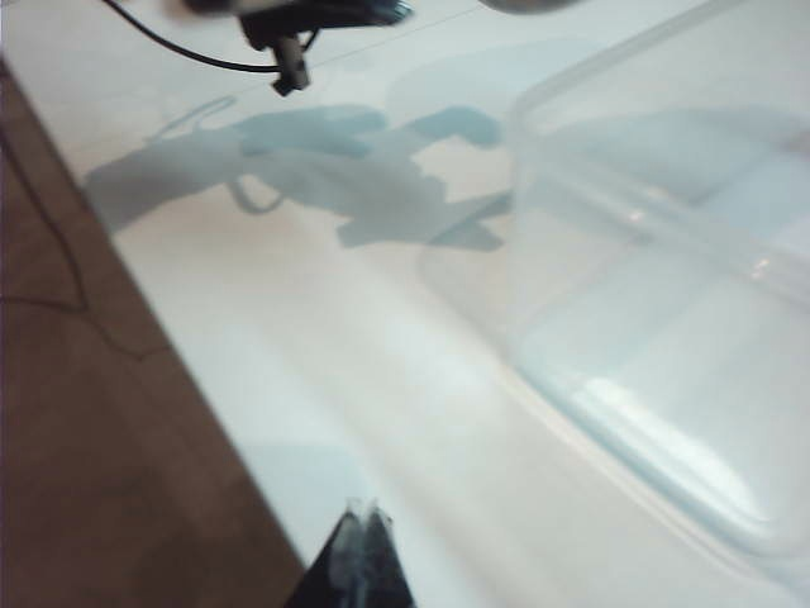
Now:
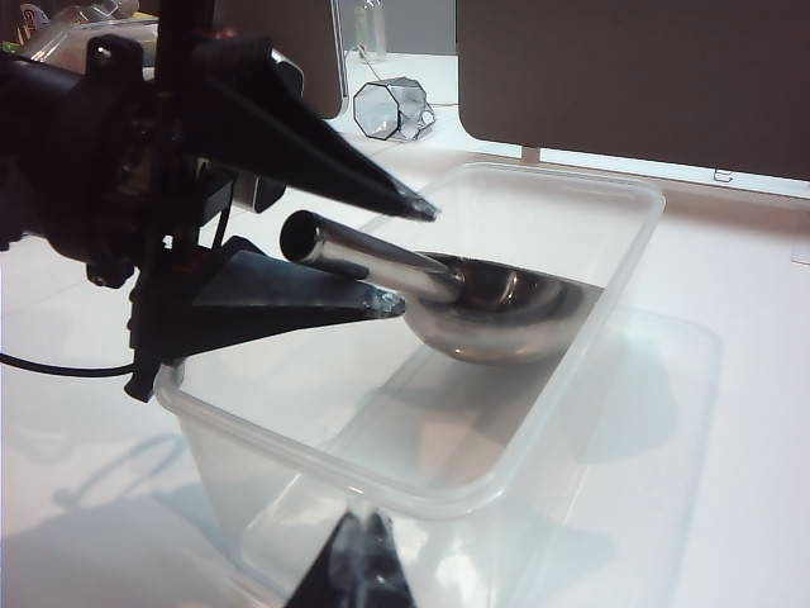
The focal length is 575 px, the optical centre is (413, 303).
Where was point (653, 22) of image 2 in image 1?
out of view
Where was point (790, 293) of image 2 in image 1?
out of view
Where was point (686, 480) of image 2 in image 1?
out of view
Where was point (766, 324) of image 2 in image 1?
out of view
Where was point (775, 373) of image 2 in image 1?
out of view
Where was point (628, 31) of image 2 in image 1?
out of view
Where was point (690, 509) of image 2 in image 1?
out of view
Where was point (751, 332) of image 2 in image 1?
out of view
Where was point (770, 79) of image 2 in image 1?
out of view
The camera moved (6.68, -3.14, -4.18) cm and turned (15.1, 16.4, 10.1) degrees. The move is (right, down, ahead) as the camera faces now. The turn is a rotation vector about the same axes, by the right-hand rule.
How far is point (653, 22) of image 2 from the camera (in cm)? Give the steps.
Same point in image 1: out of view, so can't triangulate
Estimated depth ≈ 56.9 cm
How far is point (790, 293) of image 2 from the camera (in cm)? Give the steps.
Same point in image 1: out of view, so can't triangulate
Estimated depth ≈ 43.5 cm
